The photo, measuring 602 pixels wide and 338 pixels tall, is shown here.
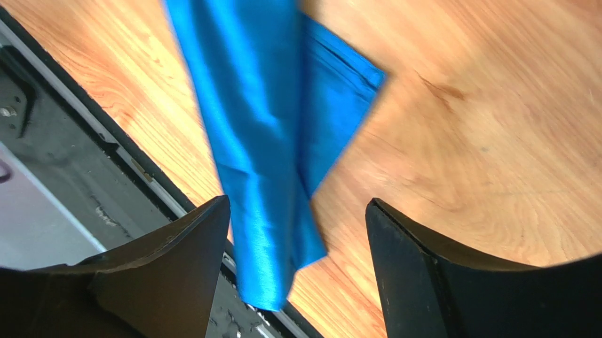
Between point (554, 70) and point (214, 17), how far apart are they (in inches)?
6.50

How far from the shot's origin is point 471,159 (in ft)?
0.55

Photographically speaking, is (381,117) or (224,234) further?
(381,117)

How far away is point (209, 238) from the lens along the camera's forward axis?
0.390 ft

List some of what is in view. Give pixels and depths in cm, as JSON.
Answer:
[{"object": "napkin", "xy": [261, 141], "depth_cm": 16.7}]

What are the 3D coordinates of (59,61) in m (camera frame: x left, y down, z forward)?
(0.208, -0.094, 0.263)

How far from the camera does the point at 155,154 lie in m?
0.26

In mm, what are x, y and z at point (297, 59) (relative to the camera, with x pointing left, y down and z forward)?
(0, -61, 170)

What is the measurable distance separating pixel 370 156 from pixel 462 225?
69mm

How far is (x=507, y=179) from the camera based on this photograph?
16.3 cm

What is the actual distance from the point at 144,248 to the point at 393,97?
0.14 meters

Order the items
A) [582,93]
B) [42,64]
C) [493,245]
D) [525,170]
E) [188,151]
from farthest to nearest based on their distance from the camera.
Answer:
1. [42,64]
2. [188,151]
3. [493,245]
4. [525,170]
5. [582,93]

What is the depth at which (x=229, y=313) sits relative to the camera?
303 millimetres

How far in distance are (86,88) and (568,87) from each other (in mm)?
335

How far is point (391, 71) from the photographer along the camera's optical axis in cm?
16.5

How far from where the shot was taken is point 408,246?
8.9 centimetres

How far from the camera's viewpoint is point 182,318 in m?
0.09

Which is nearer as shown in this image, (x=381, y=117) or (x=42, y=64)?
(x=381, y=117)
